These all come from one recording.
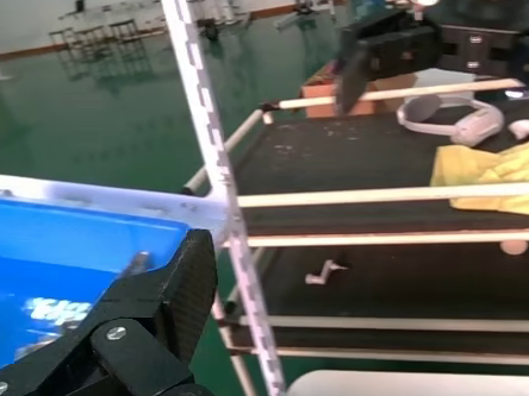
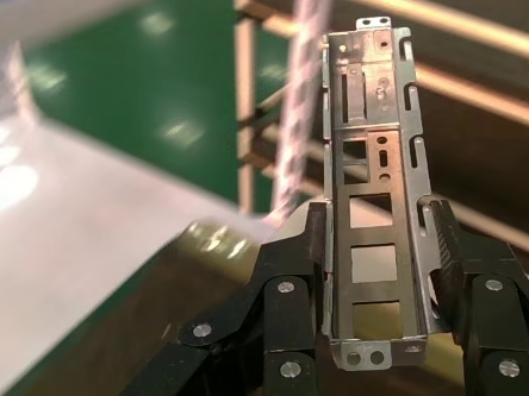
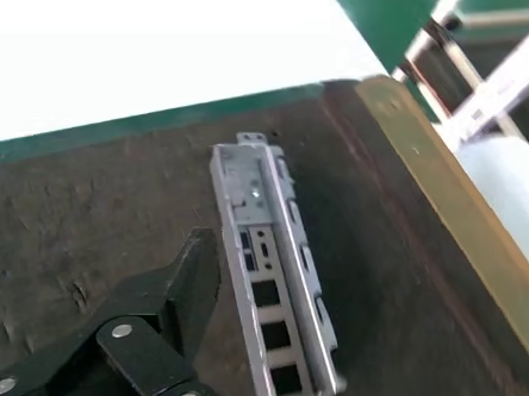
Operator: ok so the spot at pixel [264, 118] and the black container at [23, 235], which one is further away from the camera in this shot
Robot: The spot at pixel [264, 118] is the more distant one.
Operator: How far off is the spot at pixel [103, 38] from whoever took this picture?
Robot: Roughly 483 mm.
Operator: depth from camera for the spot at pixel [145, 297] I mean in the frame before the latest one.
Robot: Approximately 462 mm.
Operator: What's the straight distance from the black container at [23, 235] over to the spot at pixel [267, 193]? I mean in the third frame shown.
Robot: The distance is about 109 mm.
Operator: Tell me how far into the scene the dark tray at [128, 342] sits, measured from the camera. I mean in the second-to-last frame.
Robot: The dark tray at [128, 342] sits about 428 mm away.
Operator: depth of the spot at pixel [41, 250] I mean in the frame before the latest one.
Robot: I'd estimate 668 mm.
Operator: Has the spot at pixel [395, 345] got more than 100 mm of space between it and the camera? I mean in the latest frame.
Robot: Yes.
